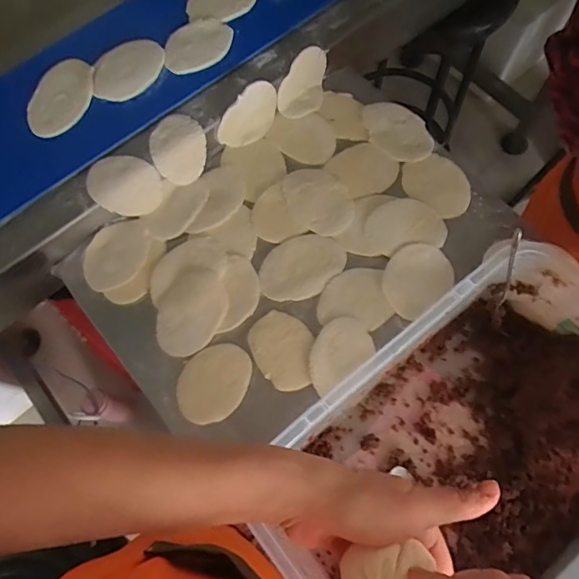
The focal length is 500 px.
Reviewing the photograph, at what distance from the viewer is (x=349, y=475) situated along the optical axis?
279 millimetres

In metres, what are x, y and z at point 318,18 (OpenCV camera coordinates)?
(0.039, -0.357, 0.657)

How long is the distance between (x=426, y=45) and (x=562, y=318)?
1.880ft

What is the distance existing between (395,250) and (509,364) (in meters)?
0.18

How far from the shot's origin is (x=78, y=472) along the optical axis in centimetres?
24.7

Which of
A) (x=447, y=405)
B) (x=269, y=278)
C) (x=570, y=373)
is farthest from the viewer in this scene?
(x=269, y=278)

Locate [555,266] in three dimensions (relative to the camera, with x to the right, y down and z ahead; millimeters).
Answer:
(262, -23, 489)

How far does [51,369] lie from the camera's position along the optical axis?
3.717 ft

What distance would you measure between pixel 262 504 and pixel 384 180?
0.46 metres

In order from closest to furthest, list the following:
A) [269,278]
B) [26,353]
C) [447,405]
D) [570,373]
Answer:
1. [570,373]
2. [447,405]
3. [269,278]
4. [26,353]

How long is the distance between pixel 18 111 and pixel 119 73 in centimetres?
13.0

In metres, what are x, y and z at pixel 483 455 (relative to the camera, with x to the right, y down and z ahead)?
(0.207, 0.178, 0.531)

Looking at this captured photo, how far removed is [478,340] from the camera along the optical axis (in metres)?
0.57

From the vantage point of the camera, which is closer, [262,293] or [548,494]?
[548,494]

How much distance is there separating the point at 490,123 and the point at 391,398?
1170 mm

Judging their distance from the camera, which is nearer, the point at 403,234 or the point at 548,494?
the point at 548,494

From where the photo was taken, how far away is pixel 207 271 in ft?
1.96

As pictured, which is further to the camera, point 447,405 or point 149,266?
point 149,266

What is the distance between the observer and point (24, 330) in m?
1.19

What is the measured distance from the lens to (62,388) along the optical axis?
1146 mm

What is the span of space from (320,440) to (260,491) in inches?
10.37

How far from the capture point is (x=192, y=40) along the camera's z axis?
644 millimetres

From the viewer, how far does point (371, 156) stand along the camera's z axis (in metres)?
0.64
